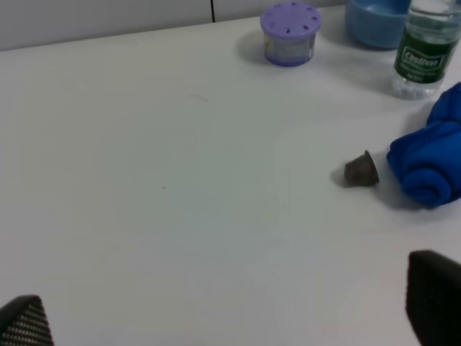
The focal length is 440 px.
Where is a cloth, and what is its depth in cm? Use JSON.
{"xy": [428, 162], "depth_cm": 40.4}
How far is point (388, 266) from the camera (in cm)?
39.0
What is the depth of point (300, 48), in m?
0.557
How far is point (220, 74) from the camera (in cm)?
57.7
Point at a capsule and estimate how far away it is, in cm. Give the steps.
Location: (361, 170)
Edges: (344, 179), (374, 165)
Span in the image = sqrt((374 - 344)^2 + (179 - 165)^2) = 33 px
Real span: about 3.3 cm
Distance from the camera = focal length * real span / span in the image = 440 * 3.3 / 33 = 44.0 cm
